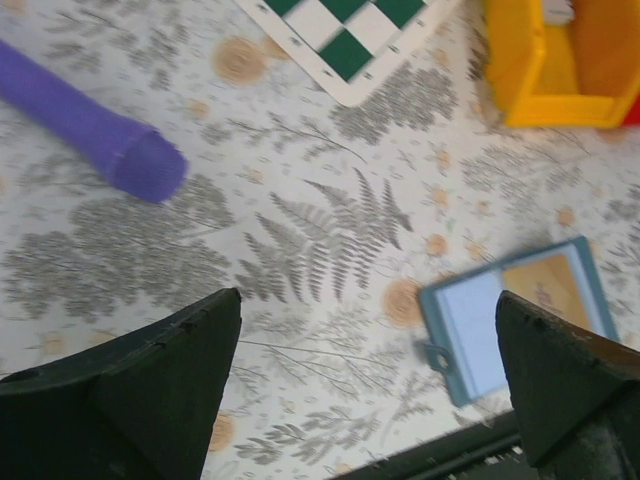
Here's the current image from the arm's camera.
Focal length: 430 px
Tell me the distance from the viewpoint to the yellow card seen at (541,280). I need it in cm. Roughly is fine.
The camera is 37 centimetres from the yellow card seen at (541,280).
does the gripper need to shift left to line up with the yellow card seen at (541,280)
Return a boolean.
false
